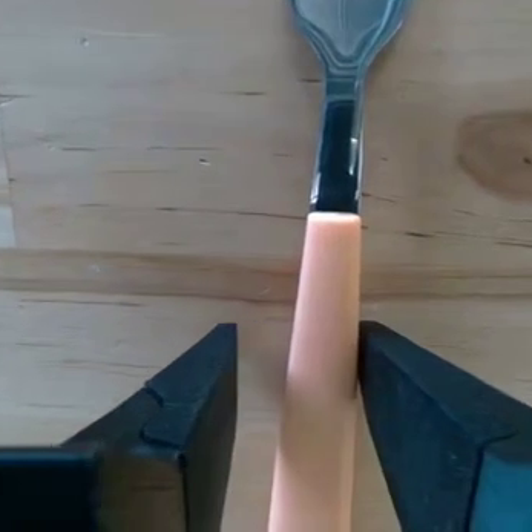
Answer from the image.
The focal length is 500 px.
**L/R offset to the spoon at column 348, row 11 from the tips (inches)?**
0.2 right

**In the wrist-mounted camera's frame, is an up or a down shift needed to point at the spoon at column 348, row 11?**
up

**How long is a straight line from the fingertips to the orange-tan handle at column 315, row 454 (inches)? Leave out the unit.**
0.9

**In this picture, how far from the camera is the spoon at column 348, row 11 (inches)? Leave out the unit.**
3.4

